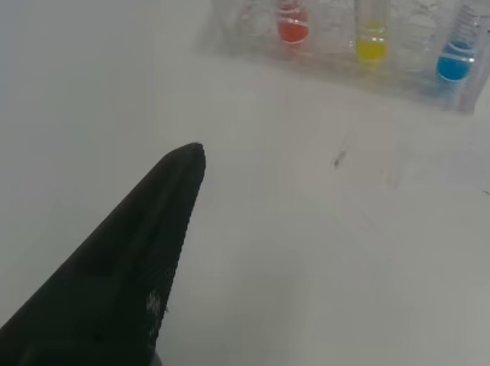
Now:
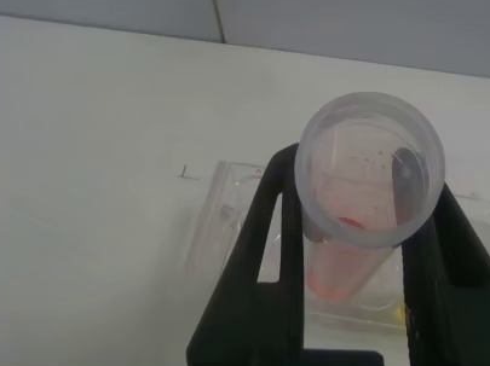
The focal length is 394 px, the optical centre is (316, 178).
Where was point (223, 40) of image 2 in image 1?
out of view
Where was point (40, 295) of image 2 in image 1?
[132, 39]
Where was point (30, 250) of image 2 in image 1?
[126, 15]
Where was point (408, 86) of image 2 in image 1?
out of view
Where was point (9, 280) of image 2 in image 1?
[114, 31]
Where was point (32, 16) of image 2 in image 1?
out of view
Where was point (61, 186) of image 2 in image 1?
out of view
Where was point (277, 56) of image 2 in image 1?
out of view
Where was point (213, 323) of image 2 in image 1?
on the gripper
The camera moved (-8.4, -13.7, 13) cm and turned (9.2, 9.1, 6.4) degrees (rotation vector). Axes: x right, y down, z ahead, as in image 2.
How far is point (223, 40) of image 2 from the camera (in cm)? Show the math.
In image 1: out of view, so can't triangulate
Depth ≈ 38.7 cm
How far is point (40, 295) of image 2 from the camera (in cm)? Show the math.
In image 1: (132, 39)
Lens distortion: small
Without the rotation = (132, 39) rotated by (-9.2, -9.1, -6.4) degrees = (46, 123)
Disparity in y = 123 − 295 = -172 px
Pixels from centre = 123 − 178 = -55 px
Depth = (focal length × move down − pixels from centre × move ahead) ÷ disparity = (394 × (-13.7) − (-55) × 13) ÷ (-172) = (-5397.8 − (-715)) ÷ (-172) = -4682.8 ÷ (-172) = 27.2 cm
